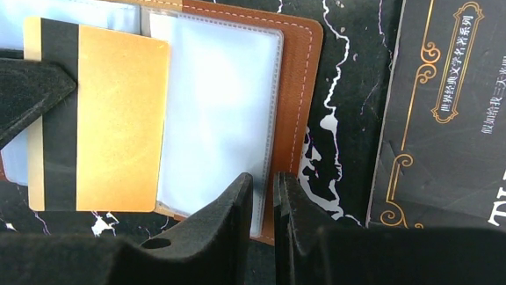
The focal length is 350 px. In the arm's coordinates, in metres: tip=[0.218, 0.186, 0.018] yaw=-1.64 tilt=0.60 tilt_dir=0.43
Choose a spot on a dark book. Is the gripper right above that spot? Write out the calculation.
Dark book: pixel (471, 151)
Going straight down, the gripper lands at: (263, 177)
Offset right in the picture ≈ 0.079 m
Offset up in the picture ≈ 0.022 m
Picture right, in the arm's axes = (cos(yaw), sin(yaw)) = (cos(-1.64), sin(-1.64)) = (-0.069, -0.998)
Picture up, in the arm's axes = (-sin(yaw), cos(yaw)) = (0.998, -0.069)
Move = offset right × picture right + offset up × picture up = 0.079 × (-0.069, -0.998) + 0.022 × (0.998, -0.069) = (0.017, -0.080) m
Target = tip + move = (0.218, 0.186) + (0.017, -0.080) = (0.235, 0.106) m
Distance to move = √(0.017² + (-0.080)²) = 0.082 m
Lined up (within 0.02 m)? 0.082 ≥ 0.02, so no
